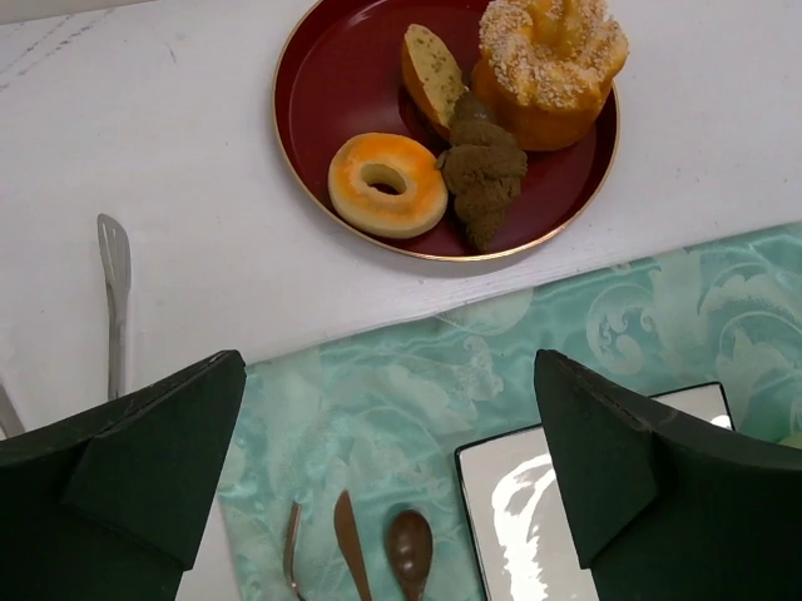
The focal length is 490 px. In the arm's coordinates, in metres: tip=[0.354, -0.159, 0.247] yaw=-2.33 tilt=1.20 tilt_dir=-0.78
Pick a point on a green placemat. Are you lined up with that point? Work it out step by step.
Green placemat: pixel (366, 413)
Going straight down, the gripper lands at: (381, 423)
Offset right in the picture ~ -0.012 m
Offset up in the picture ~ 0.007 m
Picture right, in the arm's axes = (cos(yaw), sin(yaw)) = (cos(-2.33), sin(-2.33)) = (-0.688, -0.725)
Picture up, in the arm's axes = (-sin(yaw), cos(yaw)) = (0.725, -0.688)
Move = offset right * picture right + offset up * picture up = -0.012 * (-0.688, -0.725) + 0.007 * (0.725, -0.688) = (0.013, 0.004) m
New position = tip + move = (0.354, -0.159) + (0.013, 0.004) = (0.367, -0.155) m
Distance to move = sqrt(0.013**2 + 0.004**2) = 0.014 m
Lined up (within 0.02 m)? 0.014 < 0.02, so yes
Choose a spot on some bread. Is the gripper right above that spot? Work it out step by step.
Bread: pixel (430, 69)
Going straight down, the gripper lands at: (381, 423)
Offset right in the picture ~ 0.037 m
Offset up in the picture ~ 0.285 m
Picture right, in the arm's axes = (cos(yaw), sin(yaw)) = (cos(-2.33), sin(-2.33)) = (-0.688, -0.725)
Picture up, in the arm's axes = (-sin(yaw), cos(yaw)) = (0.725, -0.688)
Move = offset right * picture right + offset up * picture up = 0.037 * (-0.688, -0.725) + 0.285 * (0.725, -0.688) = (0.181, -0.223) m
New position = tip + move = (0.354, -0.159) + (0.181, -0.223) = (0.535, -0.382) m
Distance to move = sqrt(0.181**2 + (-0.223)**2) = 0.287 m
Lined up (within 0.02 m)? 0.287 >= 0.02, so no
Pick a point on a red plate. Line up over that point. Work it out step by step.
Red plate: pixel (338, 90)
Going straight down, the gripper lands at: (381, 423)
Offset right in the picture ~ -0.043 m
Offset up in the picture ~ 0.293 m
Picture right, in the arm's axes = (cos(yaw), sin(yaw)) = (cos(-2.33), sin(-2.33)) = (-0.688, -0.725)
Picture up, in the arm's axes = (-sin(yaw), cos(yaw)) = (0.725, -0.688)
Move = offset right * picture right + offset up * picture up = -0.043 * (-0.688, -0.725) + 0.293 * (0.725, -0.688) = (0.242, -0.170) m
New position = tip + move = (0.354, -0.159) + (0.242, -0.170) = (0.596, -0.329) m
Distance to move = sqrt(0.242**2 + (-0.170)**2) = 0.296 m
Lined up to begin with (within 0.02 m)? 0.296 >= 0.02, so no
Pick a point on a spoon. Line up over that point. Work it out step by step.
Spoon: pixel (410, 550)
Going straight down, the gripper lands at: (381, 423)
Offset right in the picture ~ 0.020 m
Offset up in the picture ~ -0.087 m
Picture right, in the arm's axes = (cos(yaw), sin(yaw)) = (cos(-2.33), sin(-2.33)) = (-0.688, -0.725)
Picture up, in the arm's axes = (-sin(yaw), cos(yaw)) = (0.725, -0.688)
Move = offset right * picture right + offset up * picture up = 0.020 * (-0.688, -0.725) + (-0.087) * (0.725, -0.688) = (-0.077, 0.045) m
New position = tip + move = (0.354, -0.159) + (-0.077, 0.045) = (0.277, -0.114) m
Distance to move = sqrt((-0.077)**2 + 0.045**2) = 0.089 m
Lined up to begin with (within 0.02 m)? 0.089 >= 0.02, so no
